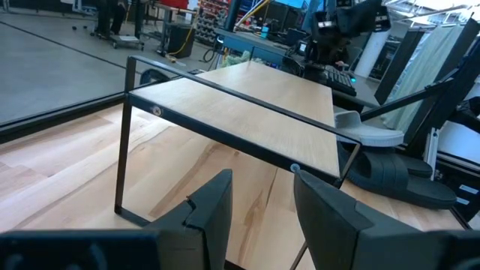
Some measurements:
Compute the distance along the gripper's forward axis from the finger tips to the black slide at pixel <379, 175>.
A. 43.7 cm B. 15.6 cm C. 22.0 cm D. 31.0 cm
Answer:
D. 31.0 cm
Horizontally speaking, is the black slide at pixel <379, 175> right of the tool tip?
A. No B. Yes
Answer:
B. Yes
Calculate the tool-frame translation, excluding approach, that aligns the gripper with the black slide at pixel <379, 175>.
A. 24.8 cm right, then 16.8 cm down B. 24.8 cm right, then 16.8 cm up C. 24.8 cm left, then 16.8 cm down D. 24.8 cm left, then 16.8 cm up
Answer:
A. 24.8 cm right, then 16.8 cm down
